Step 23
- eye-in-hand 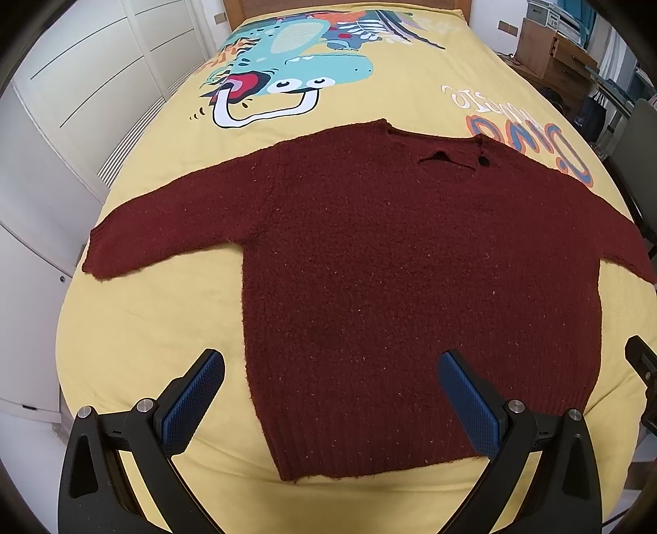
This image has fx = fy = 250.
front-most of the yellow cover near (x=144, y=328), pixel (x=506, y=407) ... pixel (x=506, y=407)
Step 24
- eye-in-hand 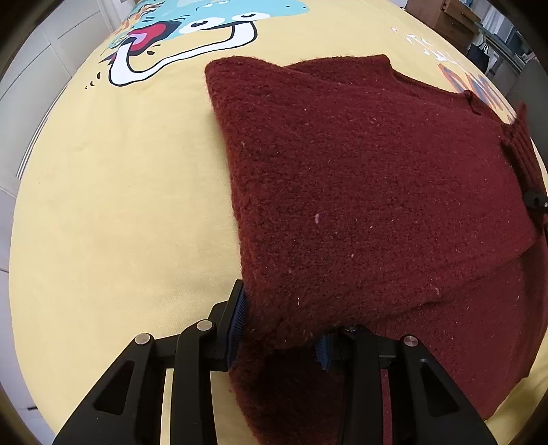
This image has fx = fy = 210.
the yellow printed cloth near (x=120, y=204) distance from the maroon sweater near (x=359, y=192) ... 170 mm
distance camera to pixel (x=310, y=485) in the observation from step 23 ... 181 mm
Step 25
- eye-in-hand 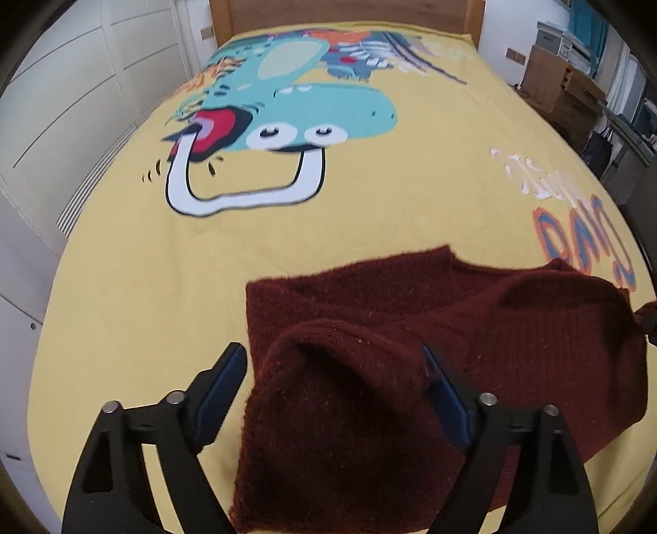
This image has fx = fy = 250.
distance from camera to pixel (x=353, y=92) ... 448 mm
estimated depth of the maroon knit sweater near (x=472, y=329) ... 177 mm
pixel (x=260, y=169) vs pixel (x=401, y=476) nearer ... pixel (x=401, y=476)
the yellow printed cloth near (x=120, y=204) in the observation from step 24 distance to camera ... 131 mm
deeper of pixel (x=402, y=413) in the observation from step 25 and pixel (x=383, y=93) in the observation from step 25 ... pixel (x=383, y=93) in the observation from step 25
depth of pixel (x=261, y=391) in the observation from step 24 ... 88 mm
